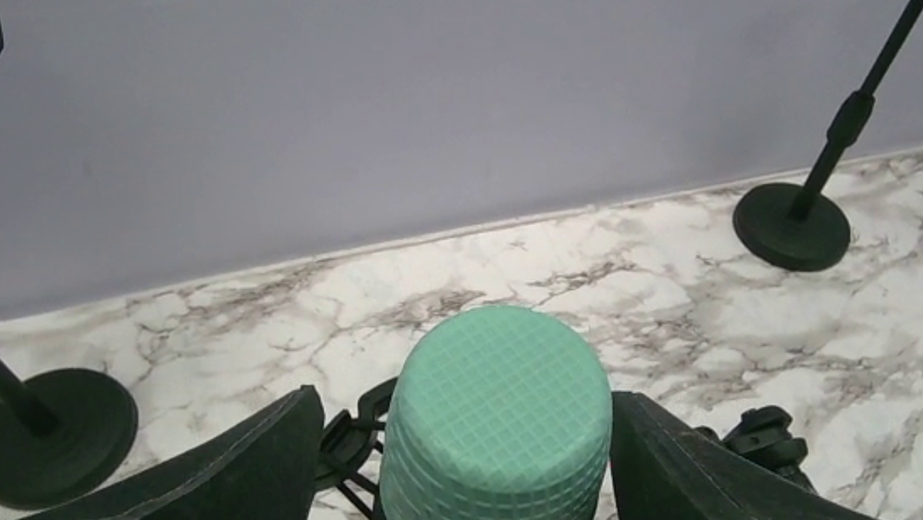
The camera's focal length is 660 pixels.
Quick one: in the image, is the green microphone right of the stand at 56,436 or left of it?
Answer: right
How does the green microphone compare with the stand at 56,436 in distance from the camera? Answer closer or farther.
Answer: closer
